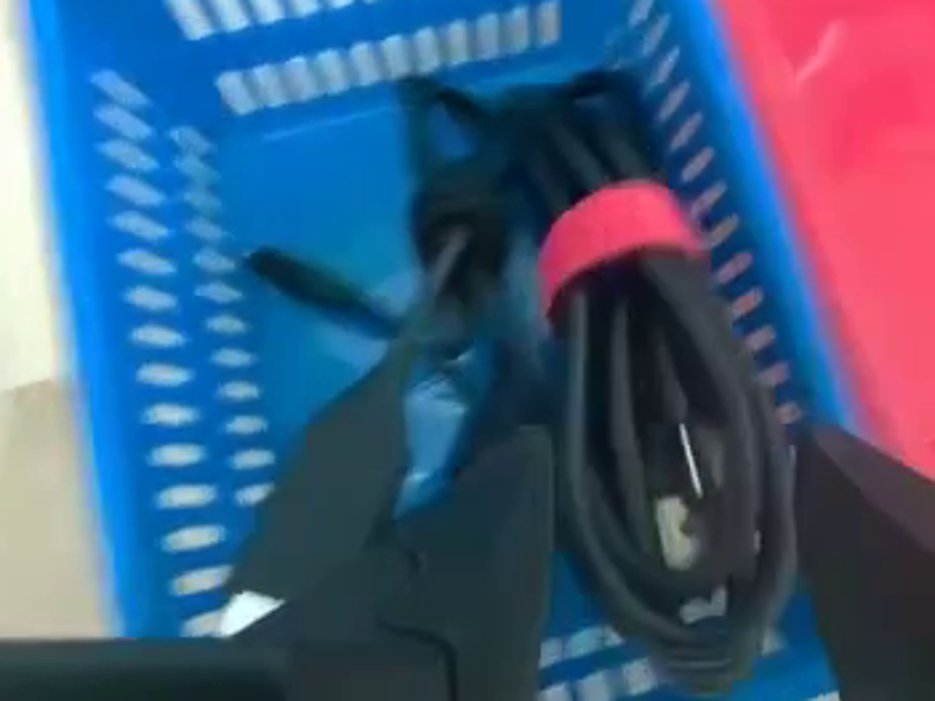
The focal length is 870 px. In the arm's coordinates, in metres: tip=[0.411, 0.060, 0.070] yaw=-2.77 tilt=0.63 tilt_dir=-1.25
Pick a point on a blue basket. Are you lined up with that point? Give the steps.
Blue basket: pixel (155, 227)
Where the gripper would land if lowered vertically: (660, 475)
Gap right in the image ≈ -0.091 m
Gap up in the image ≈ 0.045 m
Image right, in the arm's axes = (cos(yaw), sin(yaw)) = (cos(-2.77), sin(-2.77)) = (-0.932, -0.363)
Image up, in the arm's axes = (-sin(yaw), cos(yaw)) = (0.363, -0.932)
Move = gap right × image right + gap up × image up = -0.091 × (-0.932, -0.363) + 0.045 × (0.363, -0.932) = (0.101, -0.009) m
Target = tip + move = (0.411, 0.060) + (0.101, -0.009) = (0.512, 0.051) m
Distance to move = √(0.101² + (-0.009)²) = 0.101 m
Lined up (within 0.02 m)? 0.101 ≥ 0.02, so no
